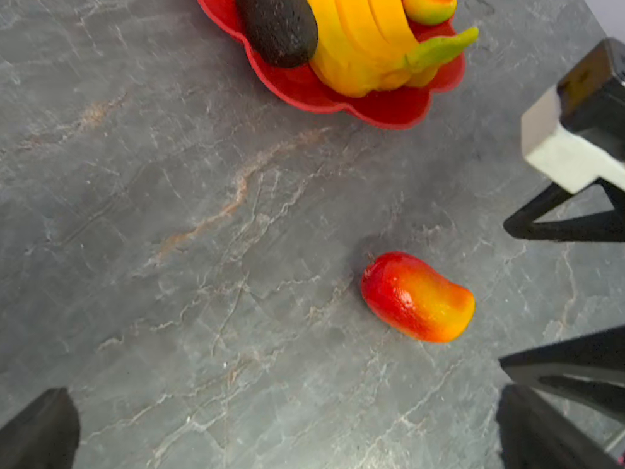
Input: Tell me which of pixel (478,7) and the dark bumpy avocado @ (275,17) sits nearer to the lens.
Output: The dark bumpy avocado @ (275,17)
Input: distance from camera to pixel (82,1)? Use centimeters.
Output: 29.2 cm
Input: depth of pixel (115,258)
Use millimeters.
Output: 262 mm
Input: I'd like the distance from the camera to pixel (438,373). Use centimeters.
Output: 34.4 cm
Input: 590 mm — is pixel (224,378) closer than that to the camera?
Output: Yes
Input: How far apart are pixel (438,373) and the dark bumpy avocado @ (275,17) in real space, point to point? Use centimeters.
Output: 27.8 cm
